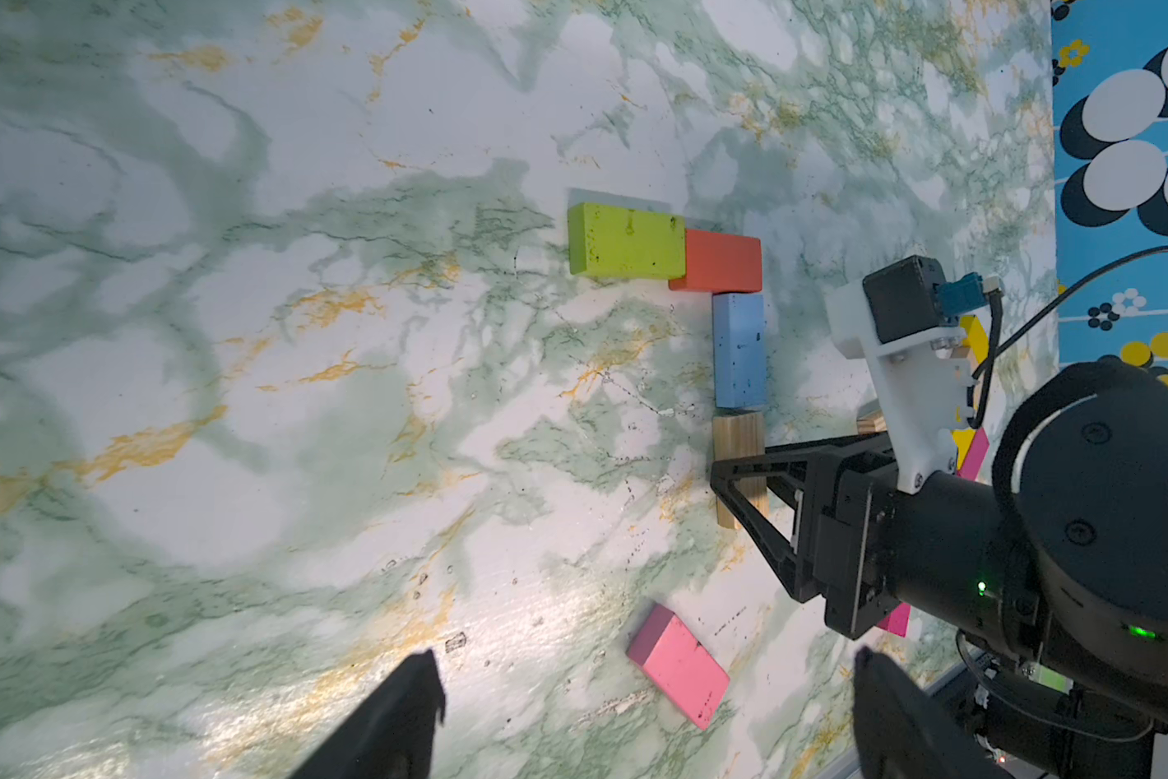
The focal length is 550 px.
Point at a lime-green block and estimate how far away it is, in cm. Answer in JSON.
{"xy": [623, 241], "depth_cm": 26.3}
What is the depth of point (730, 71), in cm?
33.0
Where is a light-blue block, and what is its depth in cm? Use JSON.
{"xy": [738, 309], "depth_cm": 31.3}
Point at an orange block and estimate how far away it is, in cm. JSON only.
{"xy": [721, 258], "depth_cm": 30.3}
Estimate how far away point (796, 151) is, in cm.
36.8
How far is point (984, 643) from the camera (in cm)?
22.3
